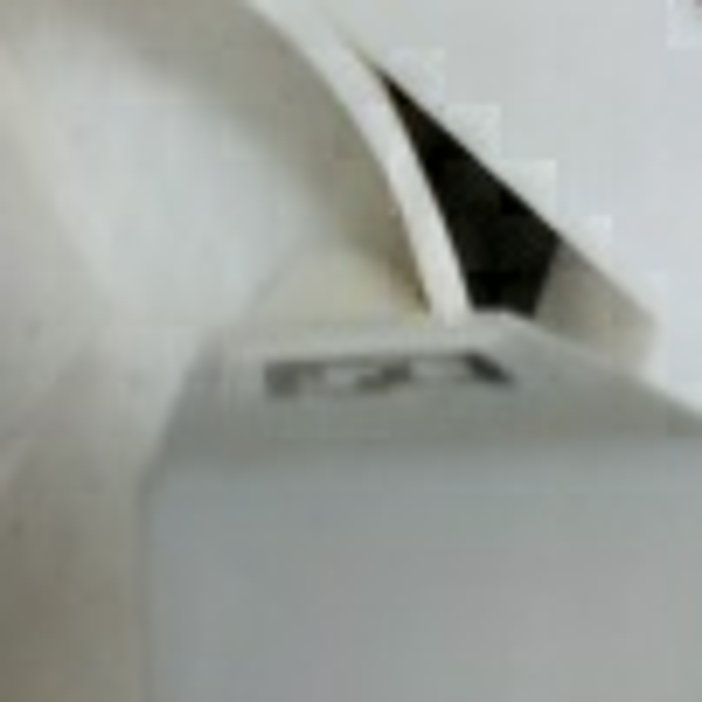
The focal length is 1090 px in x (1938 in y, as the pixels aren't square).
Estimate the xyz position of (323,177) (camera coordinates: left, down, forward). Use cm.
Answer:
(0.4, -1.2, 13.9)

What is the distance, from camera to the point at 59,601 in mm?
147

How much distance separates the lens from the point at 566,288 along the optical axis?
0.156 meters

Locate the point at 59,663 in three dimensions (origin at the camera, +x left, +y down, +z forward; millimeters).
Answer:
(39, 24, 148)

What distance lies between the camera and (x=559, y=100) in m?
0.125

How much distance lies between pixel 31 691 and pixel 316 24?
0.068m

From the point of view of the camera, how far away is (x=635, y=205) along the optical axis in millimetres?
129

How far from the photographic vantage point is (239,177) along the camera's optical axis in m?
0.140

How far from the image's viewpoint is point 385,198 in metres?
0.134

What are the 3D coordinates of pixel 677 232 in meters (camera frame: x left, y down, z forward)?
(-0.039, -0.008, 0.131)

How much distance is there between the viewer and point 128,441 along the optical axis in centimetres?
14.4

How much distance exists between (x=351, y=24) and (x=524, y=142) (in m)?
0.022

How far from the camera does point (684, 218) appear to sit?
0.131 metres

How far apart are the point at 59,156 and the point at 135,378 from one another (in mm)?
19

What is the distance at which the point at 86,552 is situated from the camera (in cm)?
14.6
